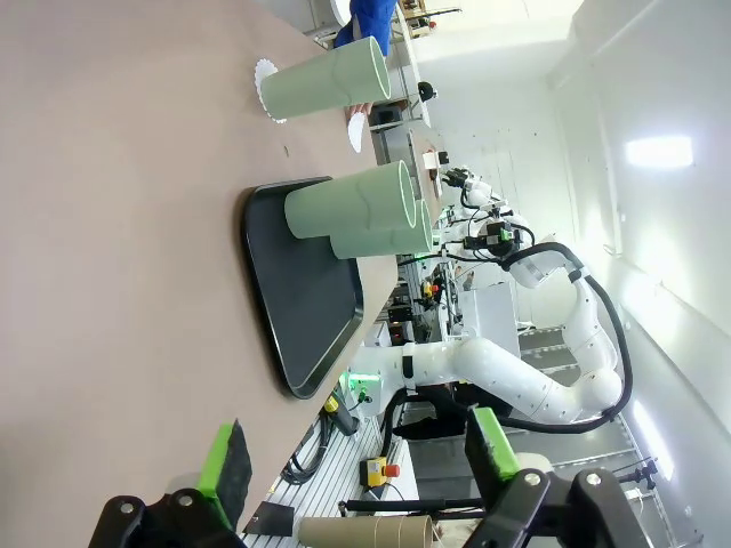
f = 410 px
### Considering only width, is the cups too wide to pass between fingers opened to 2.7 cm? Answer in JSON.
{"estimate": true}

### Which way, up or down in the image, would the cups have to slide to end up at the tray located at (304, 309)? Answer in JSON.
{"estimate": "down"}

